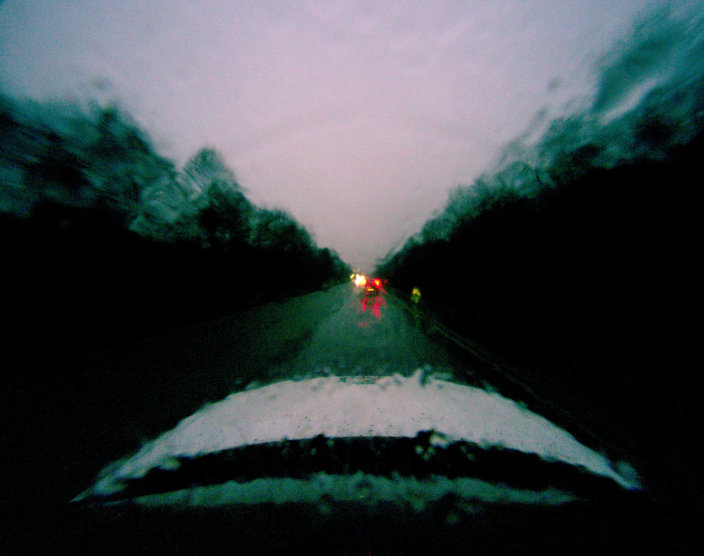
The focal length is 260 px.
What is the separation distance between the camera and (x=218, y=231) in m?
21.5

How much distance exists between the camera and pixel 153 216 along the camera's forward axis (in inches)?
508

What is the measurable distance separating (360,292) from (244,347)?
1724 cm

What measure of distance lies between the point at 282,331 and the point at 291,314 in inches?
141

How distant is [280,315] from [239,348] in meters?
4.90

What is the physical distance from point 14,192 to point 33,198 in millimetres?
653

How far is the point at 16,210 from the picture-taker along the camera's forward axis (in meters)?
7.84

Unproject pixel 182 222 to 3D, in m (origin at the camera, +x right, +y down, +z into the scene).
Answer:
(-10.26, -3.12, 15.46)

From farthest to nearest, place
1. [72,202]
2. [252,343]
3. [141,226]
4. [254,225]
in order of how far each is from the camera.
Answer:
[254,225] > [141,226] > [72,202] > [252,343]

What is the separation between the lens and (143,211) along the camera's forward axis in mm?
13318

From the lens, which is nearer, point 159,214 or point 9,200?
point 9,200

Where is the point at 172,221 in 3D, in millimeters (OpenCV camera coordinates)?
(-10776, -3142, 15359)

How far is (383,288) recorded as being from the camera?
75.4 ft

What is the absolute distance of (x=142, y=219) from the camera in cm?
1346

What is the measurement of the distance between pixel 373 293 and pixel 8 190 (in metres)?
19.6

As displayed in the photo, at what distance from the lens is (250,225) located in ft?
85.7

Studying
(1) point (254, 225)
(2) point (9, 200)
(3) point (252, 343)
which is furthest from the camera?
(1) point (254, 225)

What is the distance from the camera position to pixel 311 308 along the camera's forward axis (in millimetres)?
12712

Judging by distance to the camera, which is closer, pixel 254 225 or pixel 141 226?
pixel 141 226

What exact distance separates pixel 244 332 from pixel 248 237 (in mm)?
20007

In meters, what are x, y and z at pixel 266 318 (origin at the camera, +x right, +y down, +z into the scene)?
(-3.41, 1.56, 9.90)

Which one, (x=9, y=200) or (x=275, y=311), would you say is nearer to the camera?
(x=9, y=200)

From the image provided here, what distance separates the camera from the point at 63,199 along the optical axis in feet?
29.5
